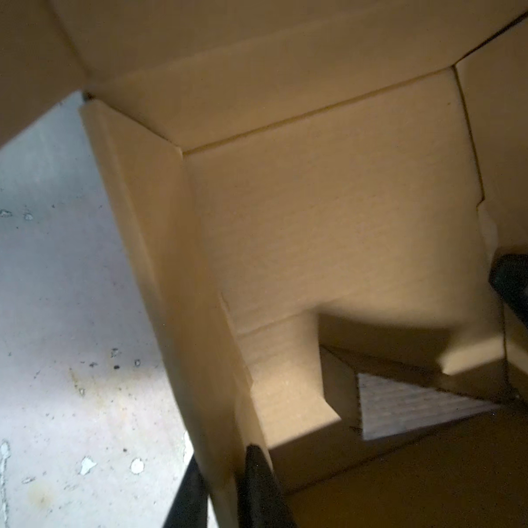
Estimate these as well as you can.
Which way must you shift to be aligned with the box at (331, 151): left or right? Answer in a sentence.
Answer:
From the hand's current position, the box at (331, 151) is to the right.
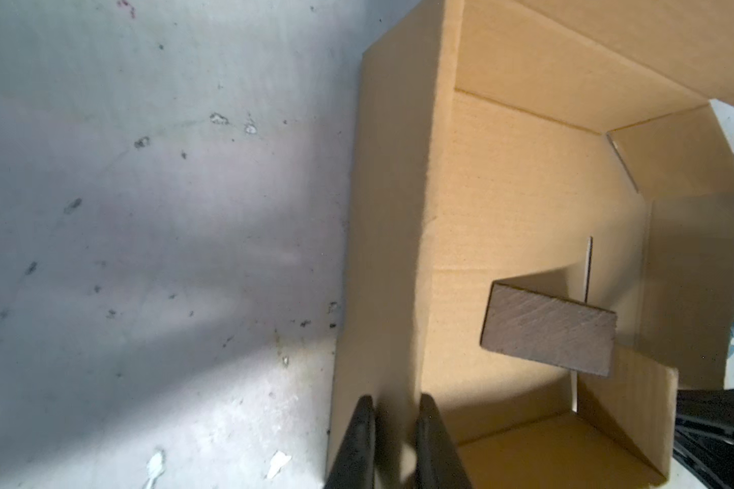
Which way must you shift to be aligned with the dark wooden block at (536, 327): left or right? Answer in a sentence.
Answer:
From the hand's current position, the dark wooden block at (536, 327) is to the right.
